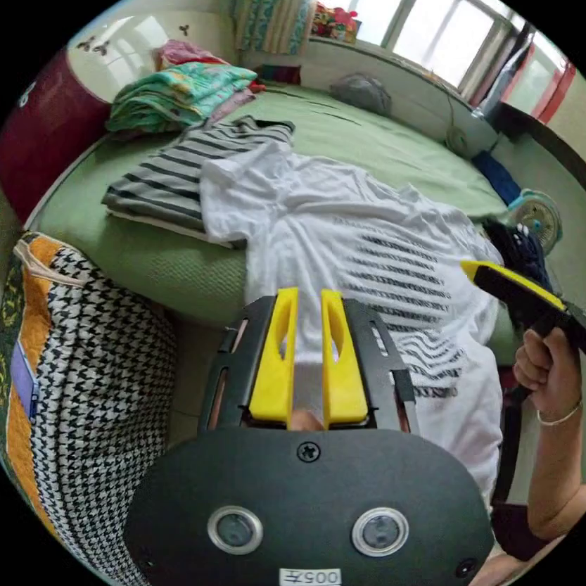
<question>Is the camera closer to the spot at (267, 396) than to the spot at (174, 384)? Return a boolean.</question>
<answer>true</answer>
<question>Is the camera closer to the spot at (420, 281) than to the spot at (335, 409)? Return a boolean.</question>
<answer>false</answer>
<question>Is the camera closer to the spot at (287, 255) than to the spot at (465, 226)? Return a boolean.</question>
<answer>true</answer>
<question>Judge whether the spot at (217, 424) lies more than 3 centimetres away from the camera. Return a boolean.</question>
<answer>true</answer>
<question>What is the distance between the spot at (174, 384) and the spot at (335, 409), measured point to point, in centimeters?</question>
<answer>About 82.4 centimetres, straight-line.</answer>
<question>What is the true 3D distance from the spot at (420, 281) to the spot at (217, 424), in centimeters?</question>
<answer>Close to 42.6 centimetres.</answer>
